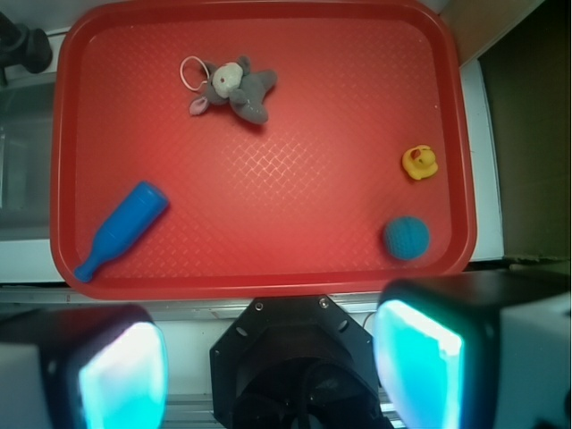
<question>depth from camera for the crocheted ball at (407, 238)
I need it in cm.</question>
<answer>25.7</answer>
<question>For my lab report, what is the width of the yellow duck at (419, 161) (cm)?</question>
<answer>3.2</answer>
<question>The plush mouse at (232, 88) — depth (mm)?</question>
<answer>249</answer>
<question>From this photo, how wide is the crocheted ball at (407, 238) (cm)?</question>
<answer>4.0</answer>
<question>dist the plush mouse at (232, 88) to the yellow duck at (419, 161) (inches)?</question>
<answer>7.3</answer>
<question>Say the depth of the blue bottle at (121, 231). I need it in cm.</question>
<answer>25.4</answer>
